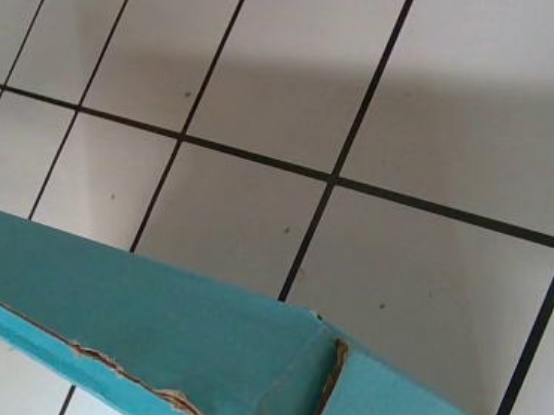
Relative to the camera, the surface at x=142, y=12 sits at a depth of 37.6 centimeters.
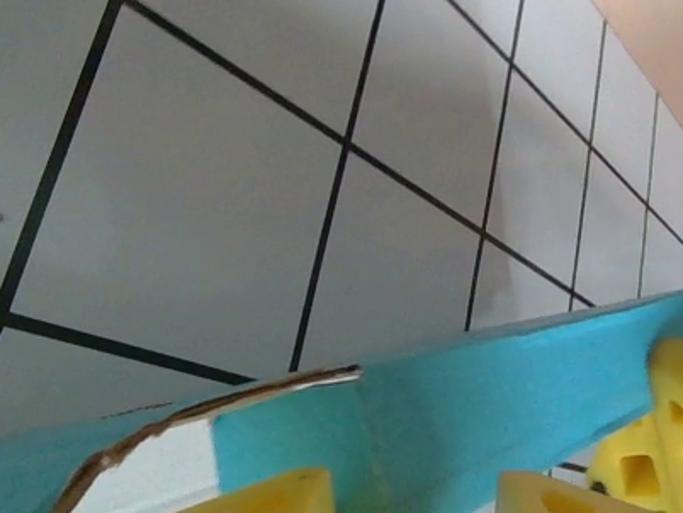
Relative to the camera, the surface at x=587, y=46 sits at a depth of 42.7 centimeters.
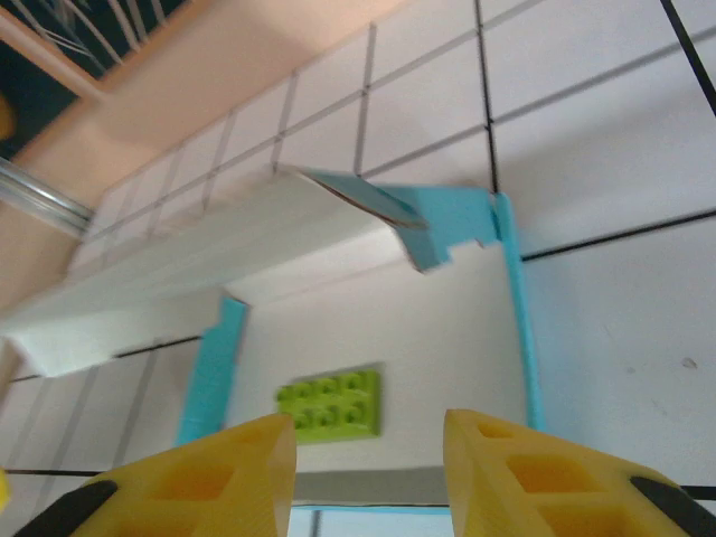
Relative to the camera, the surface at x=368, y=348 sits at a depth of 24.2 centimeters.
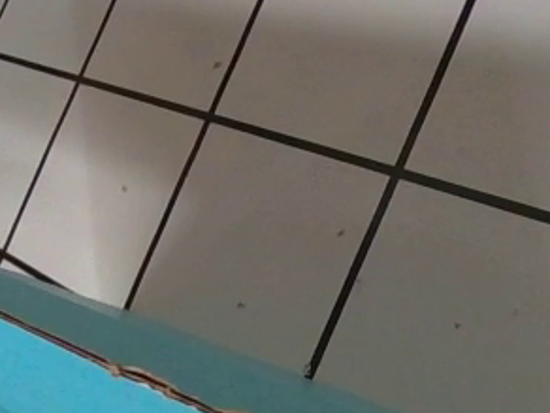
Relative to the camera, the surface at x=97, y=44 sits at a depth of 39.7 centimeters.
